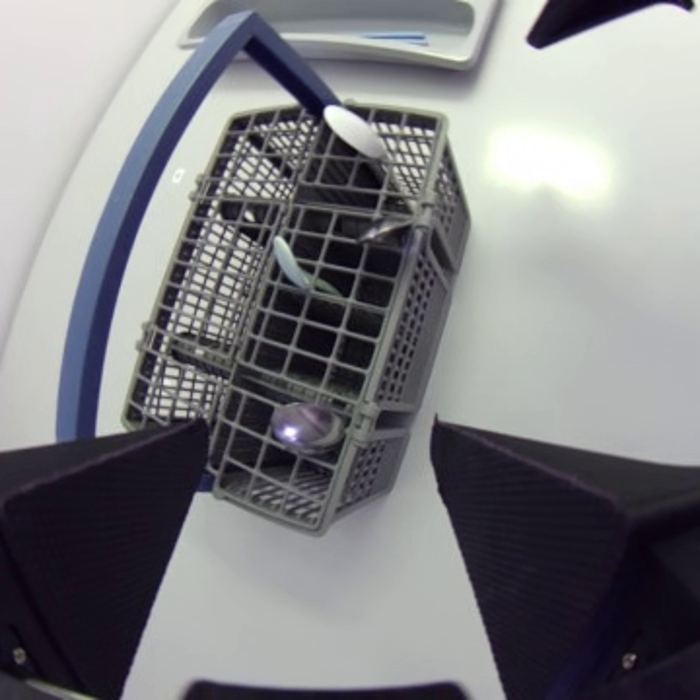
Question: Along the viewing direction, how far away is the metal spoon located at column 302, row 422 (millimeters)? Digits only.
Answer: 186

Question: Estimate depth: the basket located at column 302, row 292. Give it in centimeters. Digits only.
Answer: 22

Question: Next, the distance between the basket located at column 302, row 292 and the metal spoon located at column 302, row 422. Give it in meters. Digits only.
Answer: 0.07

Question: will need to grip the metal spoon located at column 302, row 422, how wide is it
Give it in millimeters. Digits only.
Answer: 23

